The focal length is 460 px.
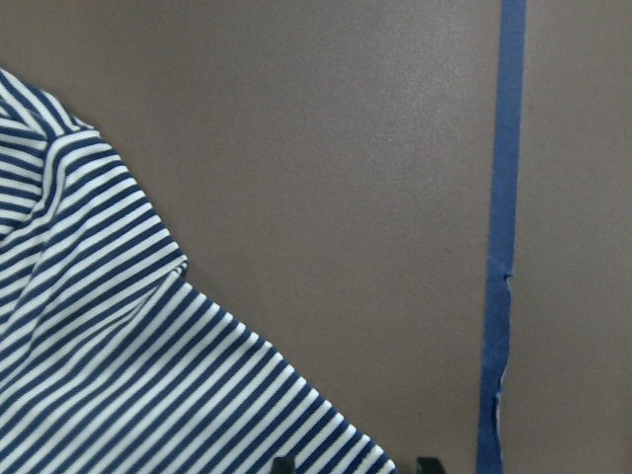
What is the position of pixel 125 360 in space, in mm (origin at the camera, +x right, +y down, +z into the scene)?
(-71, 47, 170)

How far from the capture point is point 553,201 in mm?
180

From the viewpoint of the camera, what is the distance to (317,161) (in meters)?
0.184

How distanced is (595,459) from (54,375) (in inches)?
8.02

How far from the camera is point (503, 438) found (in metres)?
0.169

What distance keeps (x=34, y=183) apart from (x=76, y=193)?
22 millimetres

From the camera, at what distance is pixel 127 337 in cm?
16.9

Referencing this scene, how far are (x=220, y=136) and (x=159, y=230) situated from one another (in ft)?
0.147

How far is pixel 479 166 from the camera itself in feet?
0.597

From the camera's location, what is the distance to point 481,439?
0.169m

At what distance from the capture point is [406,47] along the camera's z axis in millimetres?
189

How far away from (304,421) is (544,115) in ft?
0.501

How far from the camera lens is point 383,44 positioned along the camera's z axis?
0.189 m

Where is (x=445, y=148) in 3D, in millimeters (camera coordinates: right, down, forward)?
(52, -35, 183)

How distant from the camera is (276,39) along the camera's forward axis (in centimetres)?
19.1

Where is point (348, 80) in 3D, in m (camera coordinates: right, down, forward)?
(0.013, -0.064, 0.188)

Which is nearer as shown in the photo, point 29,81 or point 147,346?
point 147,346

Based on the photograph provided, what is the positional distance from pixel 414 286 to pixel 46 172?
14.6cm

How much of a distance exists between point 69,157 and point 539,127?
183mm
